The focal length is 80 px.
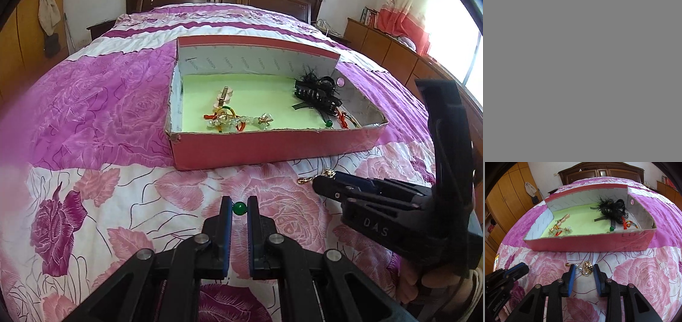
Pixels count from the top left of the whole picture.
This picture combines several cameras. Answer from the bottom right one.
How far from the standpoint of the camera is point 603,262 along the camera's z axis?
0.374 ft

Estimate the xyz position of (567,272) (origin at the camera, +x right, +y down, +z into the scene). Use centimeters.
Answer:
(-2.1, 3.3, 9.7)

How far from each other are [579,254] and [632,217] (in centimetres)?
16.8

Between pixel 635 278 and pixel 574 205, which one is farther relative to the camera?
pixel 574 205

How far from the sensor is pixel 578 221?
0.199 m

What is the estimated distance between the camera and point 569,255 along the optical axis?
138mm

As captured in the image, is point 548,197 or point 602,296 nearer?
point 602,296

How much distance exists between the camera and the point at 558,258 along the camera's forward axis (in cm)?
14.2

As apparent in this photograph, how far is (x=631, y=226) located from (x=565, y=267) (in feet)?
0.535

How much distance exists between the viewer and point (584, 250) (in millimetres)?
127

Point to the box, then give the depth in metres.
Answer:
(595,244), 0.107 metres

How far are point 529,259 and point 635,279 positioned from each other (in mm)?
227

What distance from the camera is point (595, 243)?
0.344 feet

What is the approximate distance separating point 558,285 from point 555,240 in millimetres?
68

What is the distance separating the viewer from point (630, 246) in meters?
0.101

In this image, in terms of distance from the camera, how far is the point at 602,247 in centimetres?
11.2

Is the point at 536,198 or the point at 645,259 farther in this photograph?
the point at 536,198

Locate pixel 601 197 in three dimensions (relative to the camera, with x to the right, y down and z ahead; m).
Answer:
(0.052, -0.146, 0.179)
